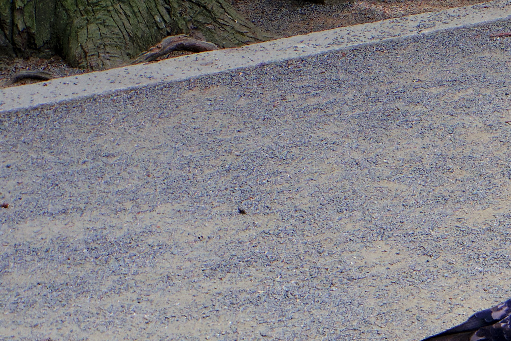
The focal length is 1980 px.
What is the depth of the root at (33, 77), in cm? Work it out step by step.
Edges: (8, 82), (58, 77)
Physical size: about 10.8 cm
Apparent size = sqrt((58 - 8)^2 + (82 - 77)^2) = 50 px
Distance = focal length * physical size / apparent size = 1980 * 10.8 / 50 = 427.7 cm
